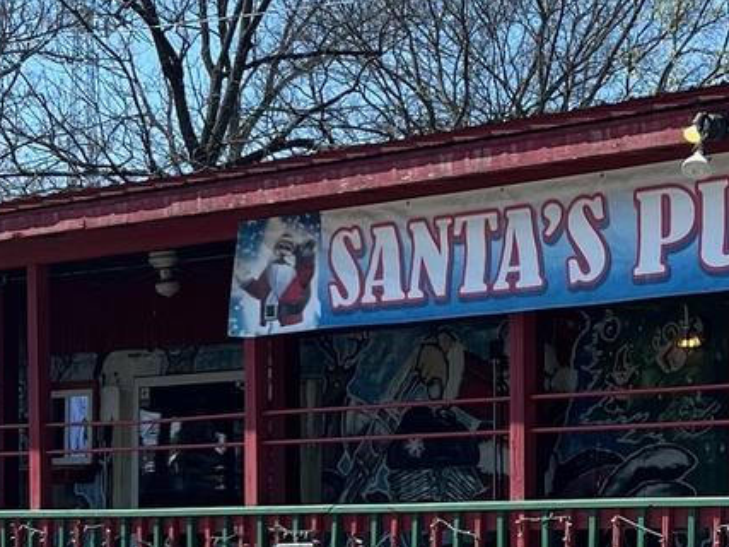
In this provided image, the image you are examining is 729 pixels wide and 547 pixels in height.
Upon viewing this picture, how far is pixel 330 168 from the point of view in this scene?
31.8 feet

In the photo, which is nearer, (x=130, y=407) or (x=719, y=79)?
(x=130, y=407)

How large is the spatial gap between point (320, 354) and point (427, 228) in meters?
3.82

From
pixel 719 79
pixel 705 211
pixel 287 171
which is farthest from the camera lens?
pixel 719 79

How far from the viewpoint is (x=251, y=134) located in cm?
2831

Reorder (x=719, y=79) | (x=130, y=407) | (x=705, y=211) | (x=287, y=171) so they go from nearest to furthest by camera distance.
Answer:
(x=705, y=211), (x=287, y=171), (x=130, y=407), (x=719, y=79)

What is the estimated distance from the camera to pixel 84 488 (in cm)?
1471

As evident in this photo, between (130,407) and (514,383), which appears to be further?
(130,407)

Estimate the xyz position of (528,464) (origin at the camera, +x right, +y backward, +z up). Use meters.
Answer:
(0.76, -8.93, -0.89)

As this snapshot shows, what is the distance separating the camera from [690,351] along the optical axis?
11.1 metres

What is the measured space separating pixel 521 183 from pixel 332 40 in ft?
63.0

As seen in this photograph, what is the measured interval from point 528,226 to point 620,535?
1565 millimetres

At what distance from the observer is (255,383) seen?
1035 cm

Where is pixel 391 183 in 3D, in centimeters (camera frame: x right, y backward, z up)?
(13, -935, 43)

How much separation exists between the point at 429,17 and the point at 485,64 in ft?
3.38

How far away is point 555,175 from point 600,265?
492mm

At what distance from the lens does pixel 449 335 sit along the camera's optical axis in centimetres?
1241

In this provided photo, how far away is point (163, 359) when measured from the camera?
1388 cm

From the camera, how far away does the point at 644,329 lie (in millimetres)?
11322

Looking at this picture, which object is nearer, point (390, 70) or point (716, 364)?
point (716, 364)

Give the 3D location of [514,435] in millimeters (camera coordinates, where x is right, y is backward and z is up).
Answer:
(701, -8993, -755)

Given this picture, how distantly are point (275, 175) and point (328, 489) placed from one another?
12.5 ft

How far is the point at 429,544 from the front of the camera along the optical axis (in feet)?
30.3
